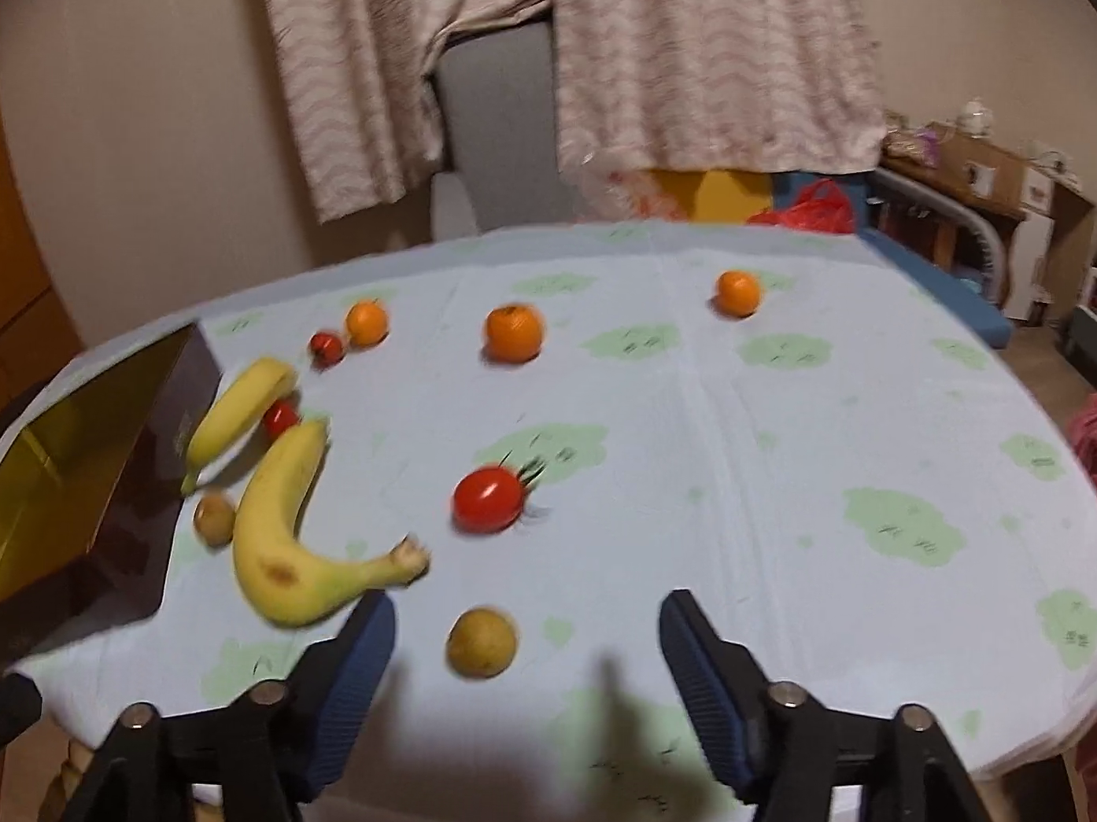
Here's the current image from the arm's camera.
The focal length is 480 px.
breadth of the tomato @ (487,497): 0.031 m
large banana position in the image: (285,539)
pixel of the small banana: (241,405)
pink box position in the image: not found
